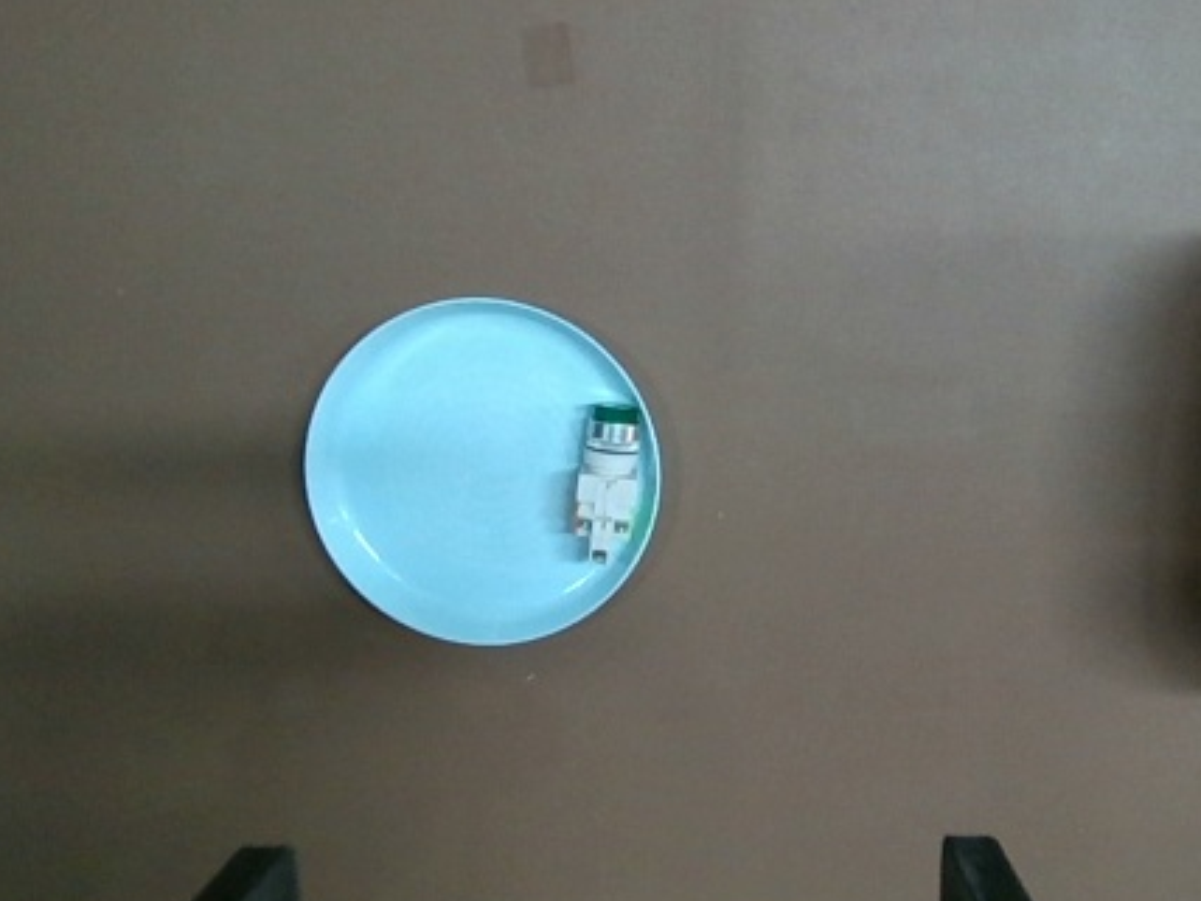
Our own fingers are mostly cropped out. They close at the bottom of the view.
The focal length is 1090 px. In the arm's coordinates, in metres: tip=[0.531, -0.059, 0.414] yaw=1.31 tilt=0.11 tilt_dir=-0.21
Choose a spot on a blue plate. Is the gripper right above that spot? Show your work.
Blue plate: at (444, 442)
Spot straight below the gripper: (669, 413)
Error right in the image ≈ -0.121 m
Error up in the image ≈ -0.013 m
Image right, in the arm's axes = (cos(yaw), sin(yaw)) = (cos(1.31), sin(1.31)) = (0.258, 0.966)
Image up, in the arm's axes = (-sin(yaw), cos(yaw)) = (-0.966, 0.258)
Move = error right × image right + error up × image up = -0.121 × (0.258, 0.966) + (-0.013) × (-0.966, 0.258) = (-0.019, -0.120) m
Target = tip + move = (0.531, -0.059) + (-0.019, -0.120) = (0.512, -0.179) m
Length of the move = √((-0.019)² + (-0.120)²) = 0.121 m
Lined up (within 0.02 m)? 0.121 ≥ 0.02, so no
